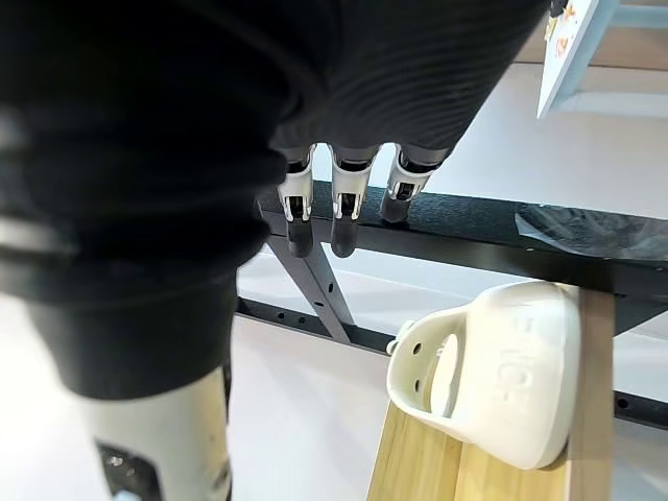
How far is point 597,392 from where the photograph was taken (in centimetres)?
13.4

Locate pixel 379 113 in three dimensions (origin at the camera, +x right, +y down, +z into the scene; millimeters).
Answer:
(12, -33, 70)

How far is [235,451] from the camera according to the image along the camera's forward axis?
40.6 centimetres

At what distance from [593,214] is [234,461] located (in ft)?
1.467

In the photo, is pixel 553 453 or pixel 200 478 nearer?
pixel 200 478

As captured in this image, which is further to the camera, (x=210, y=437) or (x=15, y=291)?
(x=210, y=437)

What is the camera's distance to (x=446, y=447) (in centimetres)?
29.6

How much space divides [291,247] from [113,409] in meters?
0.122

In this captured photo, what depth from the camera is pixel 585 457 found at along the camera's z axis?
0.128 meters

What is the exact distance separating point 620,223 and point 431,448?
0.264 meters

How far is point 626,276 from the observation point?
12.3 cm

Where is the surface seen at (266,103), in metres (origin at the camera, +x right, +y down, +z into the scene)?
(-0.009, -0.024, 0.048)

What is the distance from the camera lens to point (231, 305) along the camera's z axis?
0.062 metres

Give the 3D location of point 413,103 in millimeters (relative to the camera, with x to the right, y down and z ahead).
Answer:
(19, -34, 68)

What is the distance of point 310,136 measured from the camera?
0.075m

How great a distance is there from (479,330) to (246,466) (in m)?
0.368

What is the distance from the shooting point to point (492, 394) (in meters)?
0.144

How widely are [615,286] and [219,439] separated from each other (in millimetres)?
161

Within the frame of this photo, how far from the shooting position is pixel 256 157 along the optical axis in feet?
0.169

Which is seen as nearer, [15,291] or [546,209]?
[15,291]

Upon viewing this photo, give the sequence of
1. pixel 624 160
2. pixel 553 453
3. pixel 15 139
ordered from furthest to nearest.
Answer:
pixel 624 160 > pixel 553 453 > pixel 15 139

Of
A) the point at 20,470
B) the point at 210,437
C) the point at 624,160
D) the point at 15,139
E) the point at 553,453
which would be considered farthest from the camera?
the point at 624,160
